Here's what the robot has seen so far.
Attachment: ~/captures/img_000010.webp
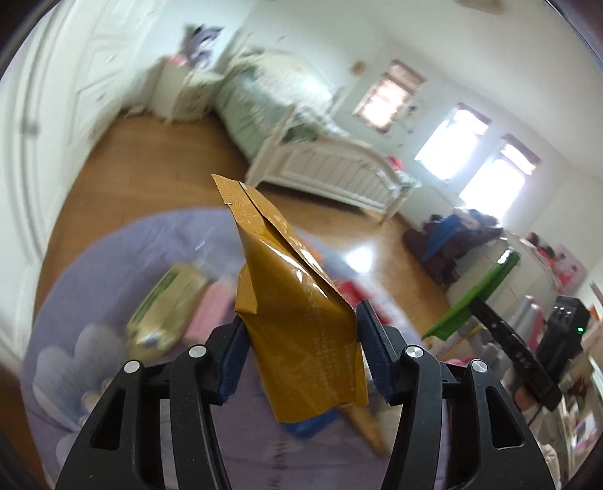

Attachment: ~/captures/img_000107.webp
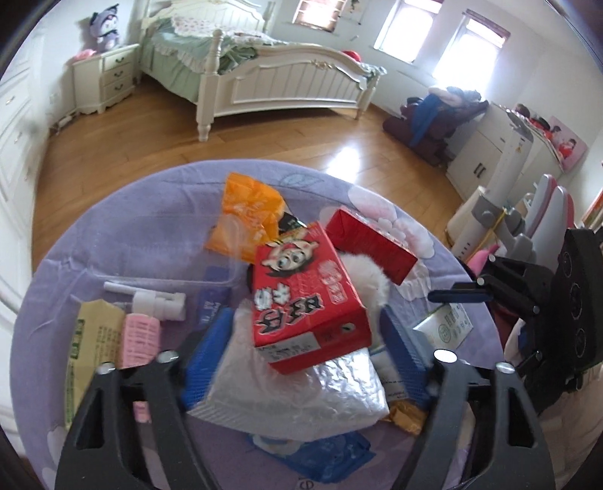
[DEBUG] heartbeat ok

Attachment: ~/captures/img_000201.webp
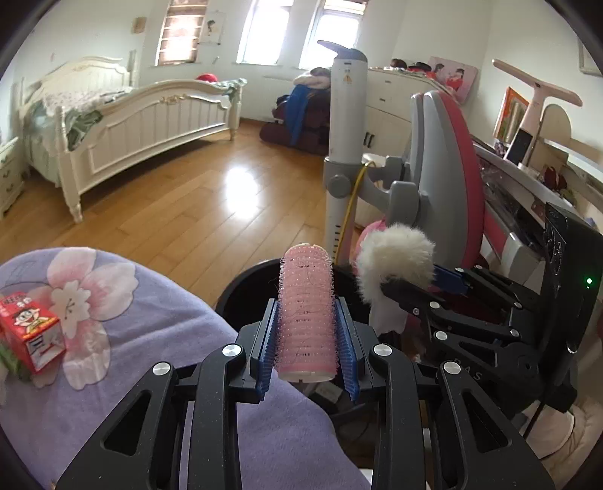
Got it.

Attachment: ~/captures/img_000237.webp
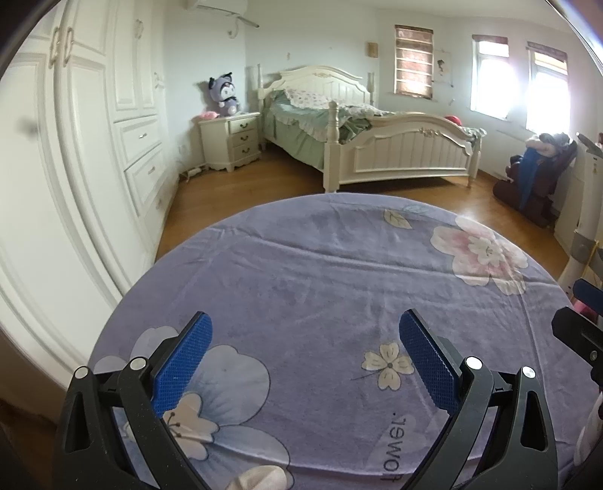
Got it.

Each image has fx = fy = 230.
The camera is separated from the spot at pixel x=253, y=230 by 0.28 m.
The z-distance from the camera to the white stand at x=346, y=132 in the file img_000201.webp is 0.43 m.
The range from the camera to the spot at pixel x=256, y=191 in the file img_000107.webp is 0.19 m.
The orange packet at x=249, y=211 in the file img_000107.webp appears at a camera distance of 0.19 m.
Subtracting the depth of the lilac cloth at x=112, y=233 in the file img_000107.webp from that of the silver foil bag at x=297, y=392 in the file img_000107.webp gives -0.06 m.
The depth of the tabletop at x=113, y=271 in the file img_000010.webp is 0.19 m.
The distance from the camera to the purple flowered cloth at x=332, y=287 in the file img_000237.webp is 0.21 m.
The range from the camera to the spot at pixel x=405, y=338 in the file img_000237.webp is 0.10 m.
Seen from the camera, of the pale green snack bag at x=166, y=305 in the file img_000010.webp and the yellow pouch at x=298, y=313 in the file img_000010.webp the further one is the pale green snack bag.
